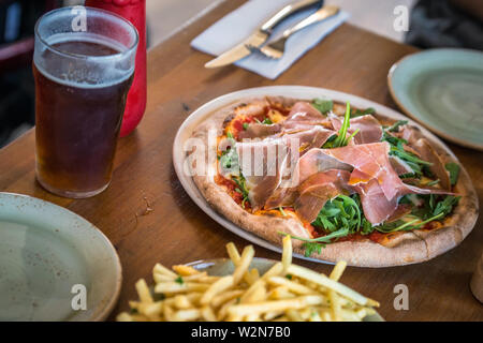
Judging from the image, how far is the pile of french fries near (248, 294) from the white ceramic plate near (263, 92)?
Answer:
approx. 15.0 inches
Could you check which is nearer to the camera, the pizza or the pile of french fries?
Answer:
the pile of french fries
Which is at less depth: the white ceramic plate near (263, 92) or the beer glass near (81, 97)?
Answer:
the beer glass
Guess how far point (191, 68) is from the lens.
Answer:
approx. 40.4 inches
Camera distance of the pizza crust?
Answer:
approx. 30.4 inches
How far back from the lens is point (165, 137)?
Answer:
approx. 35.8 inches
